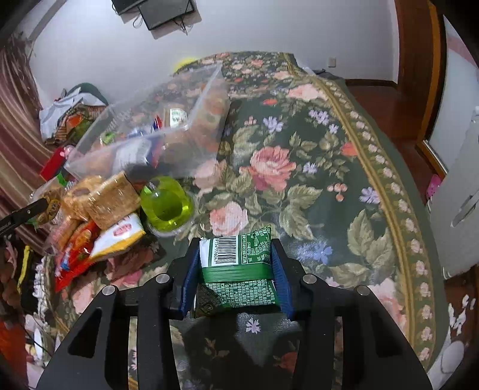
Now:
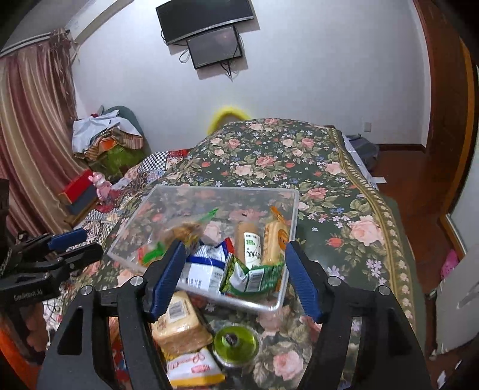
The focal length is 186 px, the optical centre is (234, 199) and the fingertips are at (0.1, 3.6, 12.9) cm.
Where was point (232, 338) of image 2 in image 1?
[154, 184]
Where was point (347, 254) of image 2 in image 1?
[284, 108]
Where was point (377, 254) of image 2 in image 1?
[321, 107]
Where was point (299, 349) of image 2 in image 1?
[240, 199]
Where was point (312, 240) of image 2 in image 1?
[246, 106]
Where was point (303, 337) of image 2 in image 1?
[244, 187]
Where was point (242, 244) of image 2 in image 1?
[168, 115]
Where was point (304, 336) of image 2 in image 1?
[245, 186]
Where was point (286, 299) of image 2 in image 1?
[223, 155]
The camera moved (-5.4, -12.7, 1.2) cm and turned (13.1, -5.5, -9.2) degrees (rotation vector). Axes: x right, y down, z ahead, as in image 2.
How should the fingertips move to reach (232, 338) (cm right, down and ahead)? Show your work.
Match in image 1: (154, 184)
Lens distortion: too large to triangulate
Depth ≈ 14.8 cm
Right of the camera ≈ -0.2 cm
Down from the camera ≈ 13.9 cm
Offset = (right, down, depth) - fingertips = (-0.2, 13.9, 14.8) - (0.1, 3.6, 12.9) = (-0.3, 10.3, 1.9) cm
Between the fingers? no
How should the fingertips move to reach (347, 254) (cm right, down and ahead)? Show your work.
Match in image 1: (284, 108)
Lens distortion: too large to triangulate
Depth ≈ 20.8 cm
Right of the camera ≈ 15.2 cm
Down from the camera ≈ 7.5 cm
Offset = (right, down, depth) - fingertips = (15.2, 7.5, 20.8) - (0.1, 3.6, 12.9) = (15.1, 3.9, 7.9) cm
Between the fingers? no
